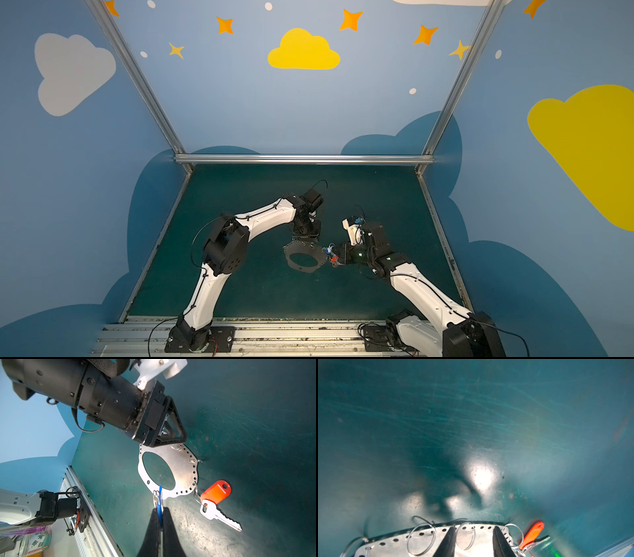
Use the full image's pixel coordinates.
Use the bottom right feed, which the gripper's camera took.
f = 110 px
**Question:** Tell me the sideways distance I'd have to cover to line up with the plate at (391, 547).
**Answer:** Just about 2.7 inches left.

